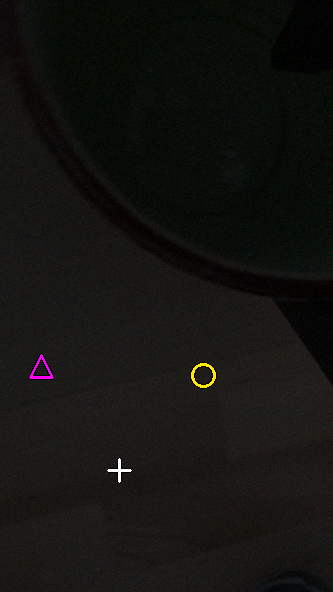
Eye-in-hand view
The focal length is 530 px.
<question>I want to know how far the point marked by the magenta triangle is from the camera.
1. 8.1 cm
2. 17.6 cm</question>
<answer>2. 17.6 cm</answer>
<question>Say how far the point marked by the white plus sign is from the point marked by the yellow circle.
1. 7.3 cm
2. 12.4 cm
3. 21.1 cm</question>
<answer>1. 7.3 cm</answer>
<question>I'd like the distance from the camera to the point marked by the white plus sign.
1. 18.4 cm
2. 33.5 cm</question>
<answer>2. 33.5 cm</answer>
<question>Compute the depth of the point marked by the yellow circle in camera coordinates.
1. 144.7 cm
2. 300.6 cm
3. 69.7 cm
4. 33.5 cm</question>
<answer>4. 33.5 cm</answer>
